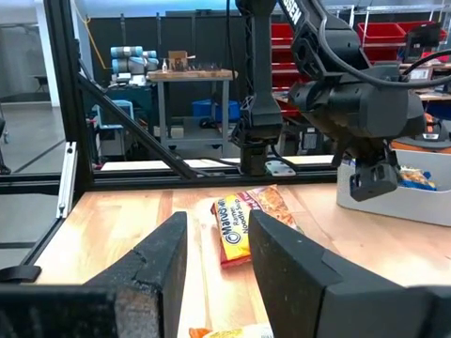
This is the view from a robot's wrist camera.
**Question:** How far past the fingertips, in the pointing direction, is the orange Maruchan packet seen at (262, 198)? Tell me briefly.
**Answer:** Around 31.6 centimeters forward.

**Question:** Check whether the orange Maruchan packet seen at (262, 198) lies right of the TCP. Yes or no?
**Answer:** Yes

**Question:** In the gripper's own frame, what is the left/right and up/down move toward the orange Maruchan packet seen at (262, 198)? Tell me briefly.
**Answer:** Go 10.0 centimeters right and 14.0 centimeters down.

